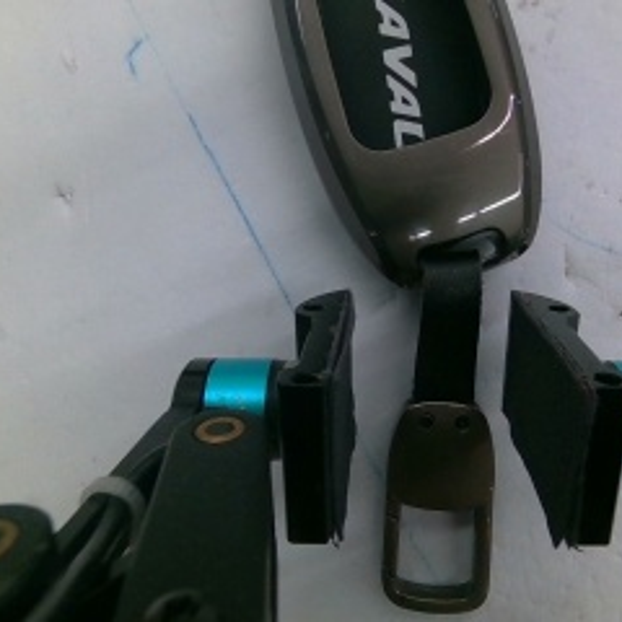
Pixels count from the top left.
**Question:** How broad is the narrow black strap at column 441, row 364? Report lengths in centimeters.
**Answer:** Around 1.0 cm, I'd say.

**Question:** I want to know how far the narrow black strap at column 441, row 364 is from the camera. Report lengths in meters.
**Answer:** 0.106 m from the camera.

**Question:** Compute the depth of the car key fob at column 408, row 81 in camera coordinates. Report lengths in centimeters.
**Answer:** About 10.1 cm from the camera.

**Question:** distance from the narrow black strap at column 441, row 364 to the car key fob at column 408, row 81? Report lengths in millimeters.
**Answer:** 52 mm

